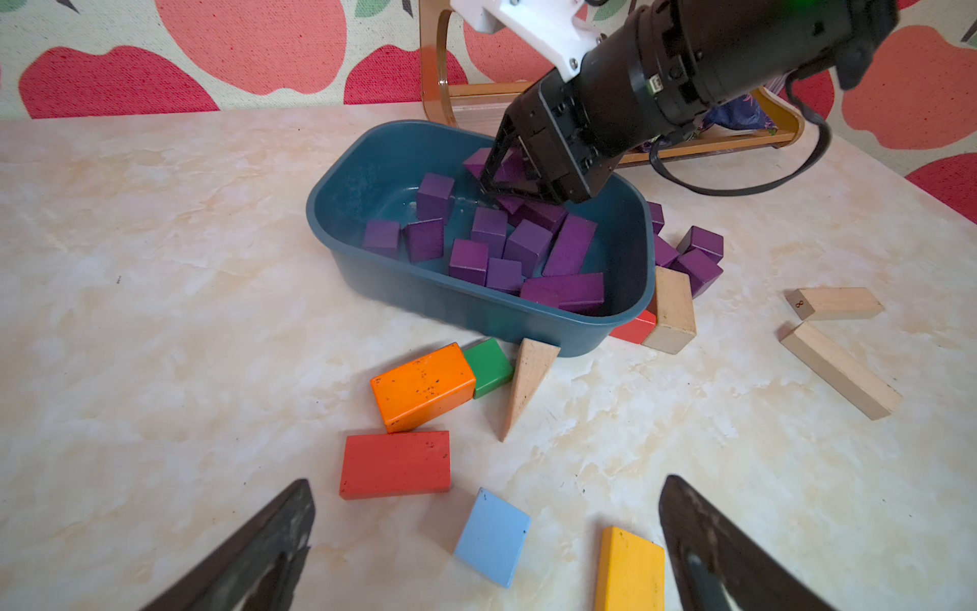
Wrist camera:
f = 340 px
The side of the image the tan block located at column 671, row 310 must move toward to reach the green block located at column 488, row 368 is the left.
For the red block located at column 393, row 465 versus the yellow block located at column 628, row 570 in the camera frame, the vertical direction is up.
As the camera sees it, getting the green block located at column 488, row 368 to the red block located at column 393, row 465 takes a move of 5 centimetres to the left, 4 centimetres down and 4 centimetres back.
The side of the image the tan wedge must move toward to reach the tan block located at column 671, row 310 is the right.
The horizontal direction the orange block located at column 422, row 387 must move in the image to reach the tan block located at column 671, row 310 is right.
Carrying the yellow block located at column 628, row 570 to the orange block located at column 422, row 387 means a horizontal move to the left in the frame.
